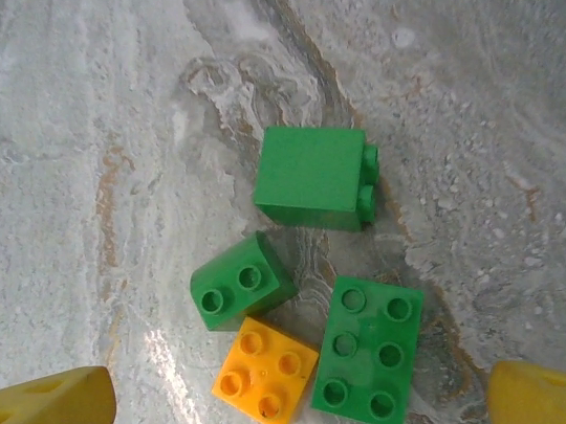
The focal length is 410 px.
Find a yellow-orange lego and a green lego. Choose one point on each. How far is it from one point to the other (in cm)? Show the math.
Yellow-orange lego: pixel (266, 371), depth ≈ 14.9 cm
Green lego: pixel (318, 177), depth ≈ 14.8 cm
Offset in the image plane ≈ 7.3 cm
Depth offset = 14.9 - 14.8 = 0.1 cm
Total distance = sqrt(offset in the image plane^2 + depth offset^2) = sqrt(7.3^2 + 0.1^2) = 7.3 cm
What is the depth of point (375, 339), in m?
0.142
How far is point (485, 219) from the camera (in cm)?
16.2
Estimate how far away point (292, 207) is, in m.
0.149
